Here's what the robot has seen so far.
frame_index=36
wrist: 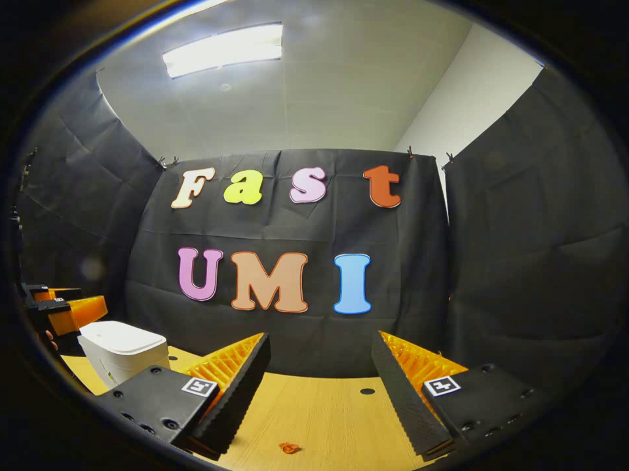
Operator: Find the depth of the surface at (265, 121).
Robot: 186.1cm
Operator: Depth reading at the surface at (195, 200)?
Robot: 108.9cm
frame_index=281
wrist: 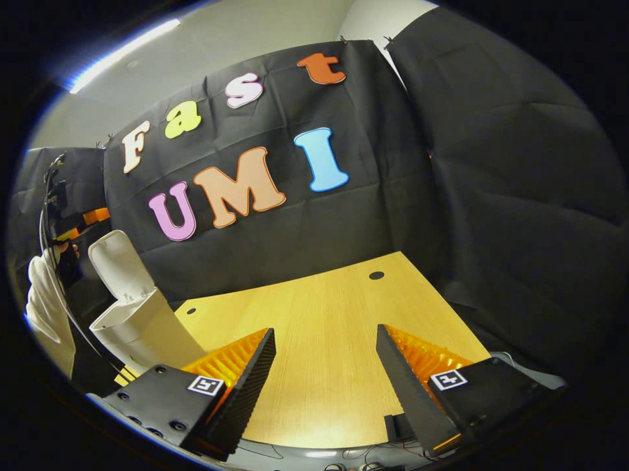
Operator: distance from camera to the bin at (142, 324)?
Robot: 28.2cm
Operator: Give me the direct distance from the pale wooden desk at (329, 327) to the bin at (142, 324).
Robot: 43.8cm
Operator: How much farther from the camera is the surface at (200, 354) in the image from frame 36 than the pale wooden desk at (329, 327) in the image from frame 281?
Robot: 28.3cm
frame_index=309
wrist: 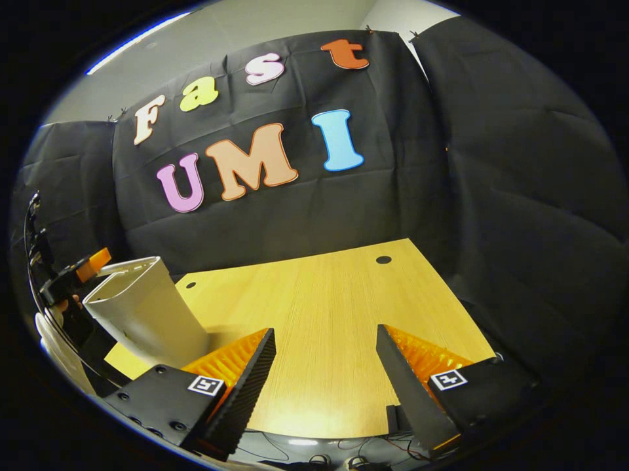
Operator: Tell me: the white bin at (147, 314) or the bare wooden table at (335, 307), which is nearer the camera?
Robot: The white bin
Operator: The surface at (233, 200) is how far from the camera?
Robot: 86.6cm
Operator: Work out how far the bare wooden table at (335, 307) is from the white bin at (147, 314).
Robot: 42.2cm
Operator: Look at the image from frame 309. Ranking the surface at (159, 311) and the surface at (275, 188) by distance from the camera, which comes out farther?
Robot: The surface at (275, 188)
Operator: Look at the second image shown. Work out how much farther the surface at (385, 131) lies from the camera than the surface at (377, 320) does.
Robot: 29.6cm
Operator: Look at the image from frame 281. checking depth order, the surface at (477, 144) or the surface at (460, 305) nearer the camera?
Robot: The surface at (477, 144)
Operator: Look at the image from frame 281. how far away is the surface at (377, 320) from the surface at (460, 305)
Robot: 76.2cm
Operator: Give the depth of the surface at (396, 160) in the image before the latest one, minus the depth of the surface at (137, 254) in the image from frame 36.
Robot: -14.5cm
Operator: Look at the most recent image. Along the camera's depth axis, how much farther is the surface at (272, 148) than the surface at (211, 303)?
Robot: 16.5cm
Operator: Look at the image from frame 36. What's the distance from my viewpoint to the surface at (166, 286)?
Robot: 89.7cm
